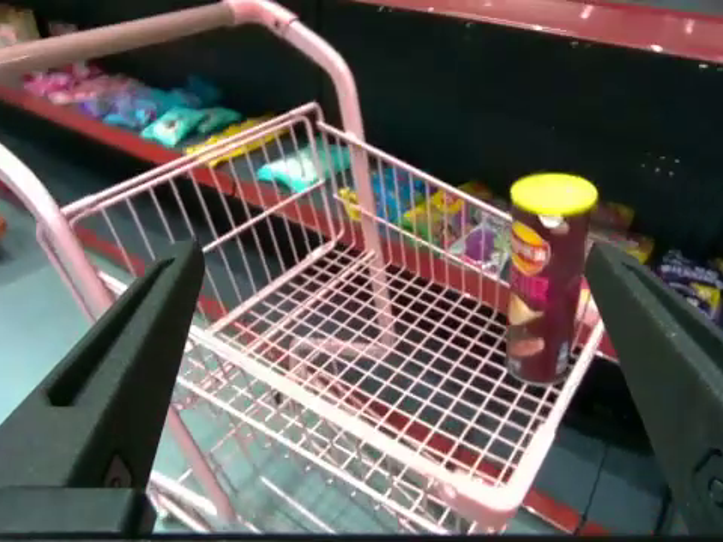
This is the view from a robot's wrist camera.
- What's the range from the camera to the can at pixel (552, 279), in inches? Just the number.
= 17.1
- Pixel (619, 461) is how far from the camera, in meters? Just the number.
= 0.999
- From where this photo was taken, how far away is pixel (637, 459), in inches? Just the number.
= 39.4
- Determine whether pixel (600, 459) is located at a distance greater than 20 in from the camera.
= Yes
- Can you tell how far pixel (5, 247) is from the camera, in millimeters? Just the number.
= 1713
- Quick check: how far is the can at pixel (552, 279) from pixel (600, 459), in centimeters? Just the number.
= 76.2
